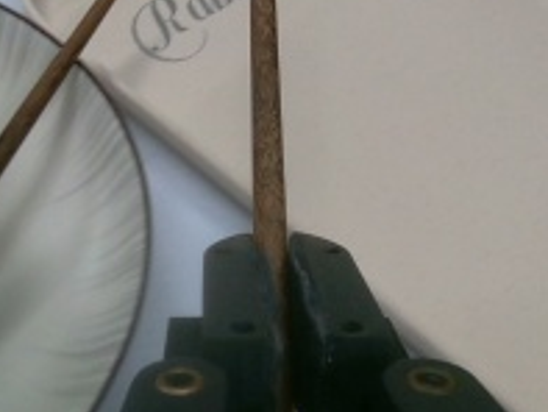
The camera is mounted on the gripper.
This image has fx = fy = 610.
the point at (x=162, y=48) depth: 0.23 m
estimated depth of the point at (x=393, y=160): 0.23 m
distance from camera to the point at (x=73, y=352): 0.14 m
nearer the camera, the point at (x=6, y=104) or the point at (x=307, y=70): The point at (x=6, y=104)
